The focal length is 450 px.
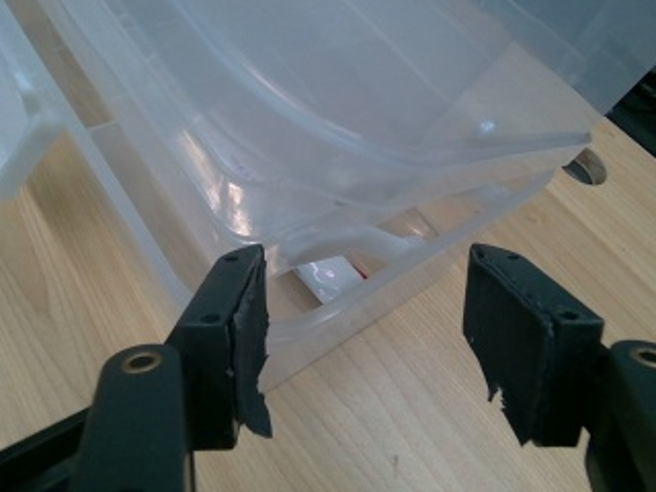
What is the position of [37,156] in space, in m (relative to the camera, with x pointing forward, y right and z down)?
(0.179, -0.117, -0.036)

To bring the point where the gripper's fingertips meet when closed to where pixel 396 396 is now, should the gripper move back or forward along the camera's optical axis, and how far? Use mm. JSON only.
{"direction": "forward", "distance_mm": 120}

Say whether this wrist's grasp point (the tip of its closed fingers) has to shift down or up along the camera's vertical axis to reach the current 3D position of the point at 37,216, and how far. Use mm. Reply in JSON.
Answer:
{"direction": "up", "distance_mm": 23}

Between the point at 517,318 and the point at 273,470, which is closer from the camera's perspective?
the point at 517,318

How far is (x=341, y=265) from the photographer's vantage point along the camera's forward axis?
0.254 m

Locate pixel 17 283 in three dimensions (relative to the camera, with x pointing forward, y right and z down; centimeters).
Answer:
(21.9, -15.3, 1.9)

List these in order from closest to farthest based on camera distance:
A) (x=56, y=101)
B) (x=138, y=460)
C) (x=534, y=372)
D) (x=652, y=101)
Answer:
1. (x=138, y=460)
2. (x=534, y=372)
3. (x=56, y=101)
4. (x=652, y=101)

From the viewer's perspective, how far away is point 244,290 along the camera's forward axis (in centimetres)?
8.5

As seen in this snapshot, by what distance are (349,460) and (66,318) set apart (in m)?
0.153

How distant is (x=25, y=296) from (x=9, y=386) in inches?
1.72

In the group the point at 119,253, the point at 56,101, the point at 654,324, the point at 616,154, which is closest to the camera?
the point at 56,101

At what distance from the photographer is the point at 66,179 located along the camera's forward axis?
25.6 cm

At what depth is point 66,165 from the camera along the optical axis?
26.0 centimetres

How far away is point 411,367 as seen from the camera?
24.2 cm

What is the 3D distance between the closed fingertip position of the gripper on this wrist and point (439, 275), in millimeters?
173

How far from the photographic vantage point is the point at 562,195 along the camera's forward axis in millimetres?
348

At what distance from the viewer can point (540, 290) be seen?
0.080m

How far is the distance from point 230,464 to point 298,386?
47 mm

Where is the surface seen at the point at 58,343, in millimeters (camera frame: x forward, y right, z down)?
(209, -127, 46)

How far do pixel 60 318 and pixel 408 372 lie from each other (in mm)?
178

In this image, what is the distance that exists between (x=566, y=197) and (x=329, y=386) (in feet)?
0.815

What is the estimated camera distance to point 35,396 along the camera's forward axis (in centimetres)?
19.6

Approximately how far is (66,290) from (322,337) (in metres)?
0.131

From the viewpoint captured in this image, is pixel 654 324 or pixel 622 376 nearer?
pixel 622 376

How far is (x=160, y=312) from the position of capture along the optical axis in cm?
22.8

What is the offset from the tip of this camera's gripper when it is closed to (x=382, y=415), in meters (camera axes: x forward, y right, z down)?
(0.113, 0.018, 0.079)

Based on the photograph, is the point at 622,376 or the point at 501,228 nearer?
the point at 622,376
